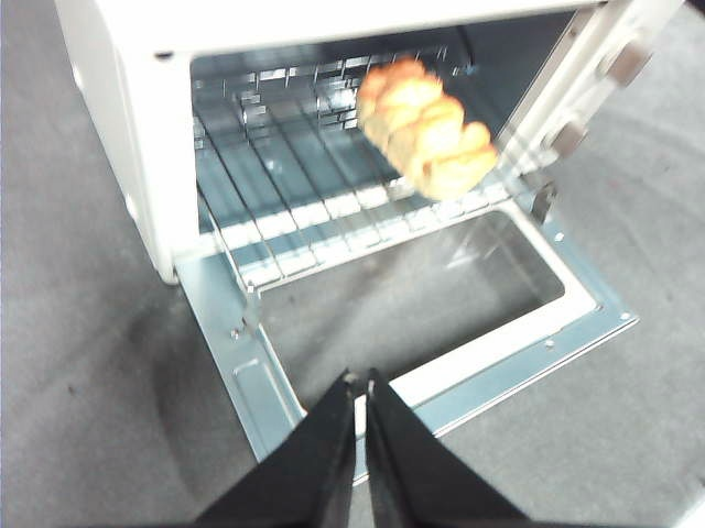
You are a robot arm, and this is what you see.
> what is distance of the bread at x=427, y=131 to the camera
roughly 32.1 centimeters
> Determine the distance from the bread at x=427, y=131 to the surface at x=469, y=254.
roughly 14.2 centimeters
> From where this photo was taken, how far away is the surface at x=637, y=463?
roughly 36.2 centimeters
